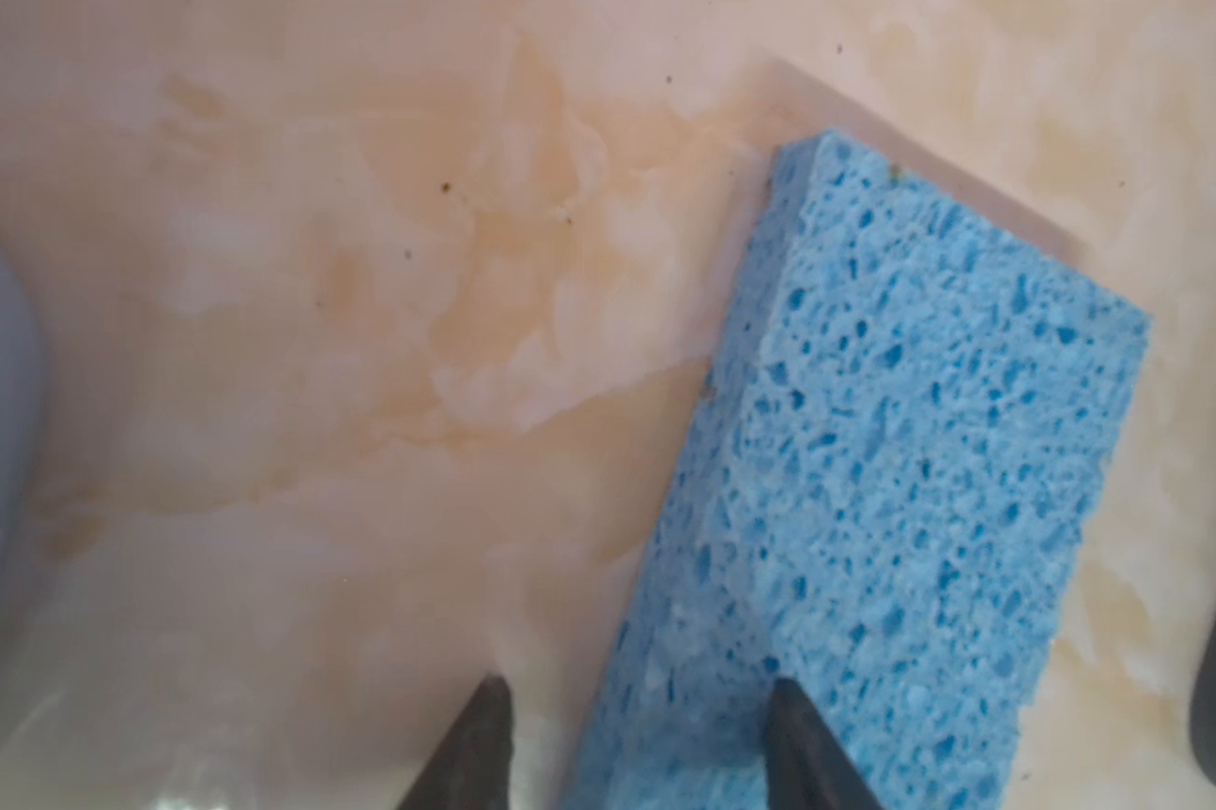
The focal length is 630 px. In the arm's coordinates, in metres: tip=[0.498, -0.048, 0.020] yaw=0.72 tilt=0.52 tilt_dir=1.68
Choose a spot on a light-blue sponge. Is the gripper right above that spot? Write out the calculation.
Light-blue sponge: at (918, 388)
Where the gripper would land: (631, 719)
Offset right in the image ≈ 0.046 m
Offset up in the image ≈ 0.045 m
Image right, in the arm's axes = (cos(yaw), sin(yaw)) = (cos(0.72), sin(0.72)) = (0.752, 0.659)
Image up, in the arm's axes = (-sin(yaw), cos(yaw)) = (-0.659, 0.752)
Move = offset right × image right + offset up × image up = 0.046 × (0.752, 0.659) + 0.045 × (-0.659, 0.752) = (0.005, 0.064) m
Goal = tip + move = (0.498, -0.048) + (0.005, 0.064) = (0.503, 0.016) m
Distance to move = √(0.005² + 0.064²) = 0.064 m
Lined up (within 0.02 m)? 0.064 ≥ 0.02, so no
